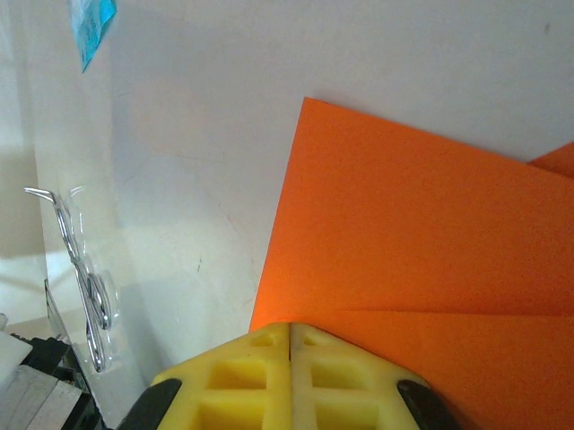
In this image, the depth of the flat orange paper at pixel (421, 243) is roughly 6.7 centimeters.
As the crow flies, the flat orange paper at pixel (421, 243) to the spot at pixel (37, 95) is 57.8 centimeters.
From the viewpoint of this photo, the spot at pixel (468, 337) is 6.1 centimeters away.
